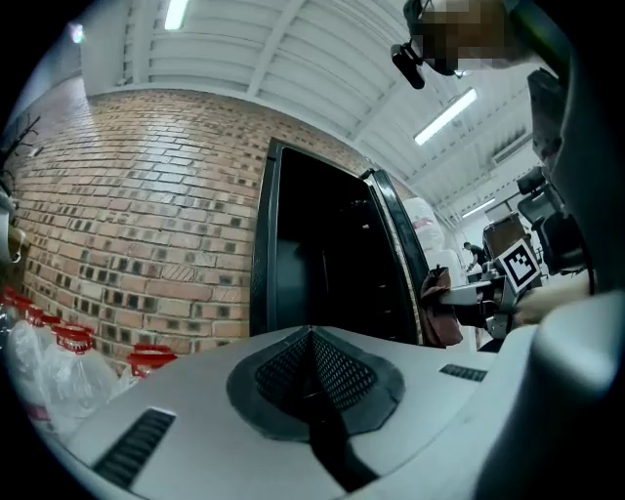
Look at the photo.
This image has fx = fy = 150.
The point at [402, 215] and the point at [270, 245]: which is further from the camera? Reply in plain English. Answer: The point at [402, 215] is further.
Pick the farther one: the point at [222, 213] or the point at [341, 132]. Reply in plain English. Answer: Looks like the point at [341, 132].
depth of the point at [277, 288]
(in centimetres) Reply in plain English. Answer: The point at [277, 288] sits about 50.6 cm away.
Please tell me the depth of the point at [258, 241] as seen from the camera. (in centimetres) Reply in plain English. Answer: It's roughly 20.6 cm from the lens.
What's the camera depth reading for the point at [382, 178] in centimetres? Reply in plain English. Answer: Somewhere near 45.5 cm.
